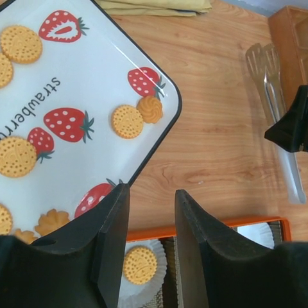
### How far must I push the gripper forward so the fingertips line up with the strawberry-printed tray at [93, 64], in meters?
0.268 meters.

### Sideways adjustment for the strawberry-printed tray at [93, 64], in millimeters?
Left: 87 millimeters.

